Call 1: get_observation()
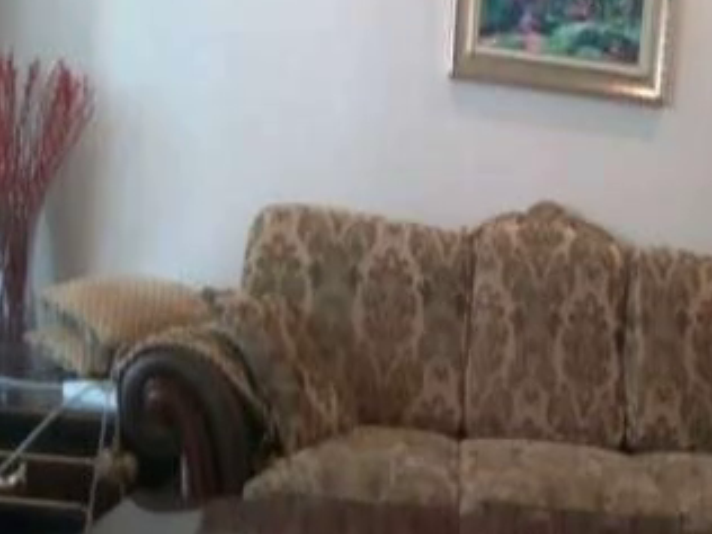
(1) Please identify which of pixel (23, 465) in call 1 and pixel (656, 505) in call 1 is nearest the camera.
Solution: pixel (656, 505) in call 1
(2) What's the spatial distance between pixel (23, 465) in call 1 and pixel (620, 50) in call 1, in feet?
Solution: 7.3
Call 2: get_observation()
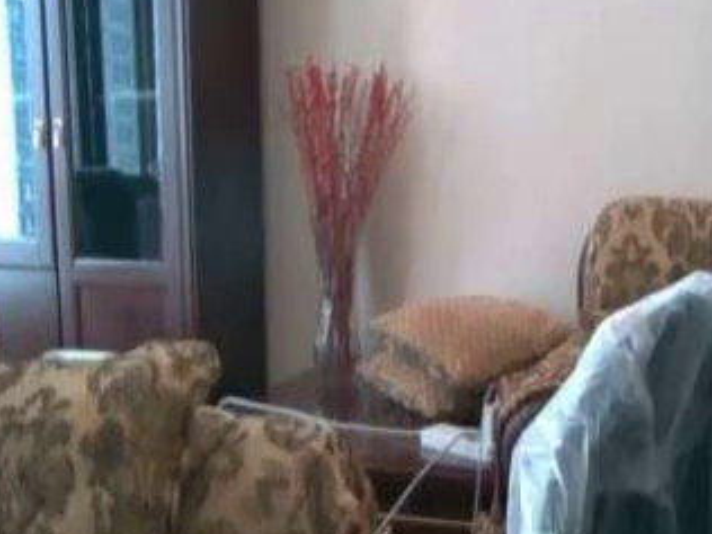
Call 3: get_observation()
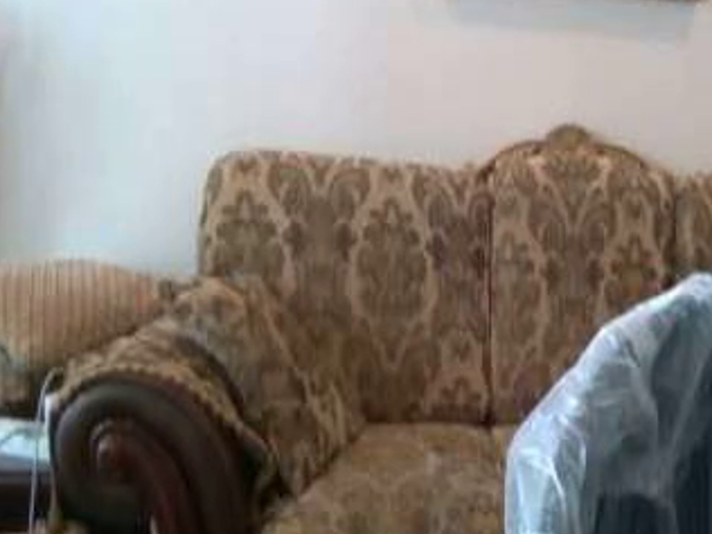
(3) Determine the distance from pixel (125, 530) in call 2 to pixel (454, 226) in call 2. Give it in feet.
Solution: 5.3
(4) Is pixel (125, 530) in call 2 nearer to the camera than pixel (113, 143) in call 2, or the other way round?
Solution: pixel (125, 530) in call 2
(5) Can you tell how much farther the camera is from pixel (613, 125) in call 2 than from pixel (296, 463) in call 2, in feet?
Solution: 3.8
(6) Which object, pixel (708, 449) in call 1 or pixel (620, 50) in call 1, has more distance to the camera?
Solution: pixel (620, 50) in call 1
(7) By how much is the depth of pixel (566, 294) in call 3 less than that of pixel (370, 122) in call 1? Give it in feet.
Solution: 2.9
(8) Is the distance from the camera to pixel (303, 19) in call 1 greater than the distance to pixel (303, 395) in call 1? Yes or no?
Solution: yes
